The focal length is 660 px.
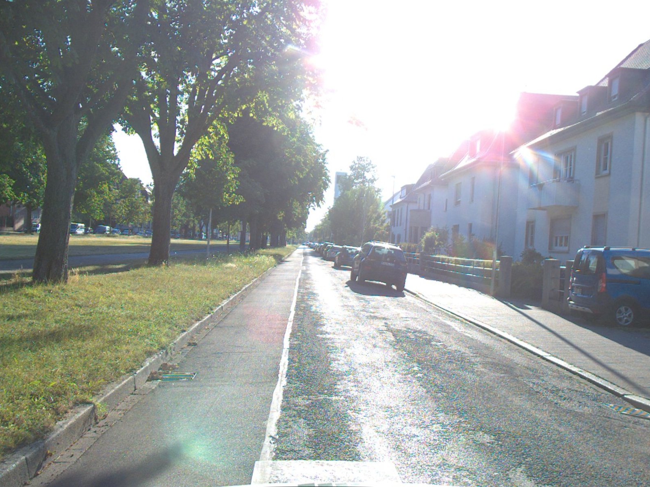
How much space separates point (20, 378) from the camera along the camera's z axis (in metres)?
6.01

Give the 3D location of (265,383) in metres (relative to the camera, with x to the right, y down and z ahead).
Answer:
(-0.69, 1.54, 7.56)

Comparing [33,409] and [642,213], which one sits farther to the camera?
[642,213]

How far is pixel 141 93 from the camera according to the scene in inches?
865

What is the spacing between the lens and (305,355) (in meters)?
9.44

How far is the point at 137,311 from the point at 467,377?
612 centimetres

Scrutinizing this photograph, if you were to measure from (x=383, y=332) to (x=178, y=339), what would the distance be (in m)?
4.06

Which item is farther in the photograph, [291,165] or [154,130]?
[291,165]

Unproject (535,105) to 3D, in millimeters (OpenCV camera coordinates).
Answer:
(15586, -9757, 48770)

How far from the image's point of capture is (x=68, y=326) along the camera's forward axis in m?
9.37

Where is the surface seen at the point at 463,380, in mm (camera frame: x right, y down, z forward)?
(1712, 1612, 8139)

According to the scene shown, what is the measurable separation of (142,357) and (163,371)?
1.74 ft

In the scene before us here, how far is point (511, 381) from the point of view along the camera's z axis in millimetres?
8273

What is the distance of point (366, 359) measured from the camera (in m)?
9.24

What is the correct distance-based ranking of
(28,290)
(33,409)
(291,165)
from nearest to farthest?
(33,409) → (28,290) → (291,165)

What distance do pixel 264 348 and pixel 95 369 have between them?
3475 millimetres

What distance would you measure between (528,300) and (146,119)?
14.6 meters

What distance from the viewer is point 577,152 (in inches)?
1165

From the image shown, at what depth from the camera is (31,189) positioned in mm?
59409

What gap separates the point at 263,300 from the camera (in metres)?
18.4

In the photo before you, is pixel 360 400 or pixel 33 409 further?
pixel 360 400

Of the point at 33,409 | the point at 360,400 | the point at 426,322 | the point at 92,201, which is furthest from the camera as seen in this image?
the point at 92,201

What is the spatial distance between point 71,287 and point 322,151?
2390 inches
